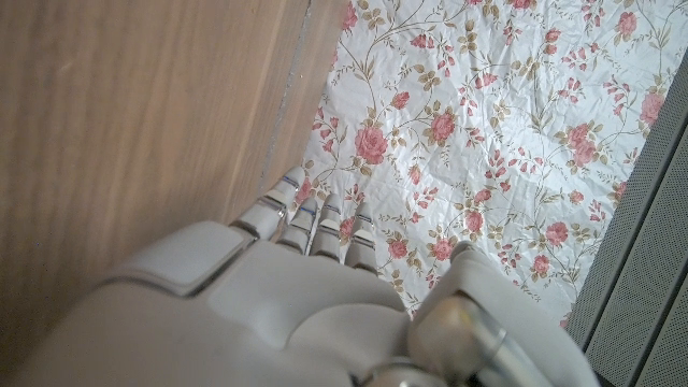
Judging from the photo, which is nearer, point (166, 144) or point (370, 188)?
point (166, 144)

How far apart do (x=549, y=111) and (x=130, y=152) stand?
2.558ft

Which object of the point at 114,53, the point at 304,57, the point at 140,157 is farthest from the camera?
the point at 304,57

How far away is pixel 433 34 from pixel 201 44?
22.44 inches

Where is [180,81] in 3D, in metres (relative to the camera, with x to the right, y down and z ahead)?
(-0.087, -0.058, 0.124)

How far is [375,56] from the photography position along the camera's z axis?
546mm

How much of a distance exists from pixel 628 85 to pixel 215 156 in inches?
35.88

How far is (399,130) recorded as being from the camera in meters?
0.571

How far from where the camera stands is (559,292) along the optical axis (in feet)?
2.103

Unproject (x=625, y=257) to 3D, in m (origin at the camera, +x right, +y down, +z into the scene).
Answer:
(1.300, 0.240, 1.124)

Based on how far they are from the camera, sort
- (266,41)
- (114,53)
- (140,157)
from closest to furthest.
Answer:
(114,53) < (140,157) < (266,41)

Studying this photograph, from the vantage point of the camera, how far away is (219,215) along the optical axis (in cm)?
21.8

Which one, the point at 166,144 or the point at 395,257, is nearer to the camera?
the point at 166,144

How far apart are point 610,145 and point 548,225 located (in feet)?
0.768

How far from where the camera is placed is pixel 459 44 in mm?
553

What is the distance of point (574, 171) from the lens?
1.982ft

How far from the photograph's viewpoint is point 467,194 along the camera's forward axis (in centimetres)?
59.8

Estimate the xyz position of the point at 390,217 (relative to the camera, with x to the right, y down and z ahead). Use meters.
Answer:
(0.105, 0.035, 0.590)

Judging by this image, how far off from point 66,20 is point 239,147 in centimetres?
14.2

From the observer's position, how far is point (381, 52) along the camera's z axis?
54.6 cm

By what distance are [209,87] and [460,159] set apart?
566 millimetres

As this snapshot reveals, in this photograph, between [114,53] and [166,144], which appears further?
[166,144]

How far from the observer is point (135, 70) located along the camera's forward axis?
0.326ft
